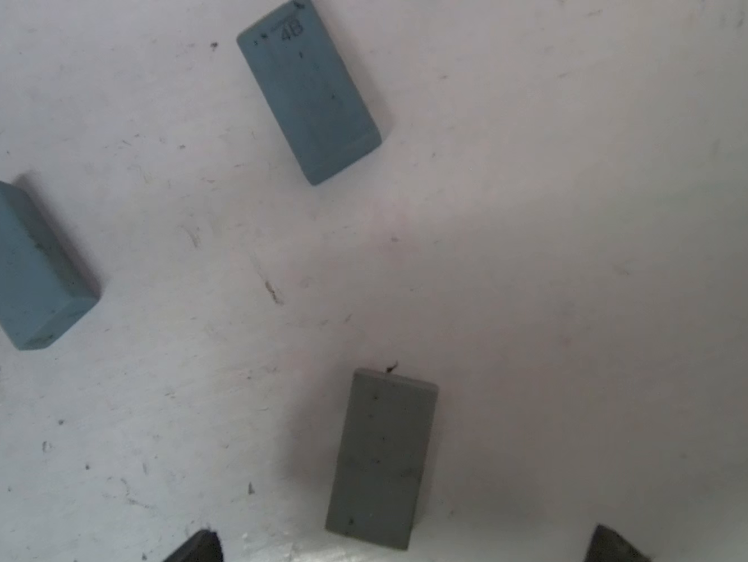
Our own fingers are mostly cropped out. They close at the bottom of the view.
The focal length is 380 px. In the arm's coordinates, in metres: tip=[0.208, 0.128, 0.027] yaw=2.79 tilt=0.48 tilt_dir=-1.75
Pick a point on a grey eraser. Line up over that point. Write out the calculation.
Grey eraser: at (380, 461)
Spot straight below the gripper: (409, 522)
Gap right in the image ≈ -0.009 m
Gap up in the image ≈ 0.016 m
Image right, in the arm's axes = (cos(yaw), sin(yaw)) = (cos(2.79), sin(2.79)) = (-0.939, 0.344)
Image up, in the arm's axes = (-sin(yaw), cos(yaw)) = (-0.344, -0.939)
Move = gap right × image right + gap up × image up = -0.009 × (-0.939, 0.344) + 0.016 × (-0.344, -0.939) = (0.003, -0.018) m
Target = tip + move = (0.208, 0.128) + (0.003, -0.018) = (0.211, 0.110) m
Distance to move = √(0.003² + (-0.018)²) = 0.018 m
Lined up before moving (within 0.02 m)? 0.018 < 0.02, so yes
